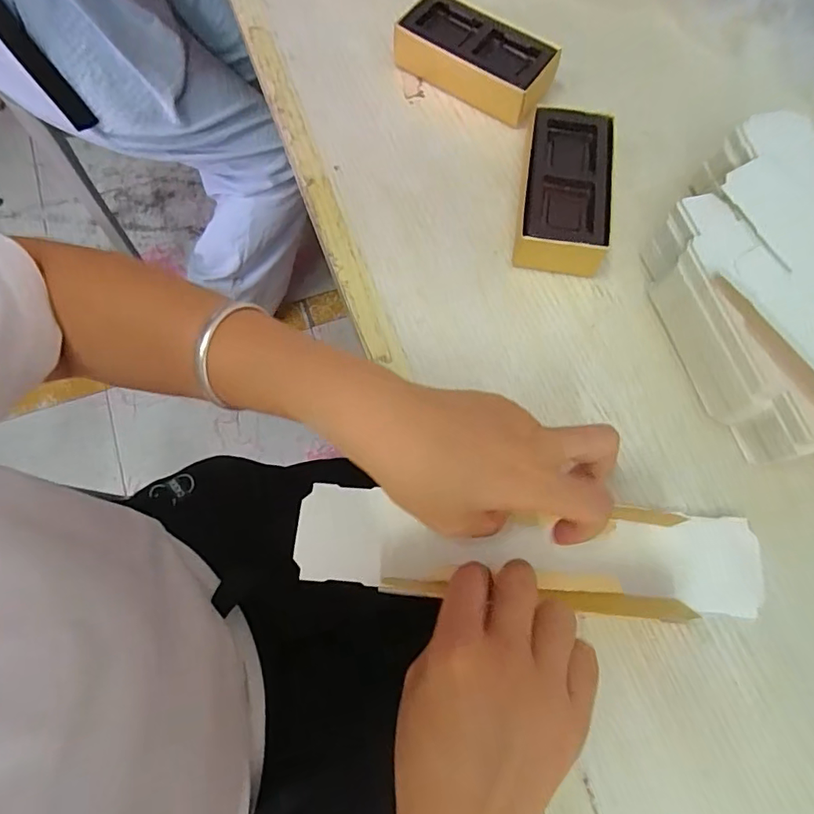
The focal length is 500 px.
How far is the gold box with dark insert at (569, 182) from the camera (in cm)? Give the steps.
Endpoints: (580, 111), (557, 274)
Real size ~ 11.2 cm
Size in pixels = sqrt((580 - 557)**2 + (274 - 111)**2) = 165 px
Distance from the camera = focal length * real size / size in pixels = 500 * 11.2 / 165 = 33.9 cm
